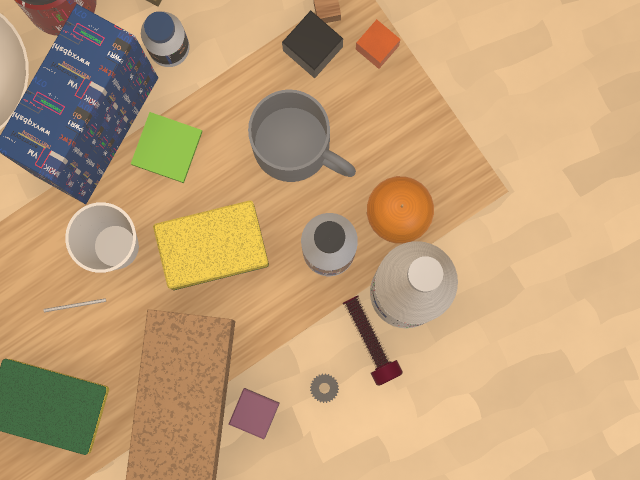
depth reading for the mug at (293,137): 1.6 m
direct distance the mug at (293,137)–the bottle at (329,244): 0.2 m
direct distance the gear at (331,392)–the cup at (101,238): 0.3 m
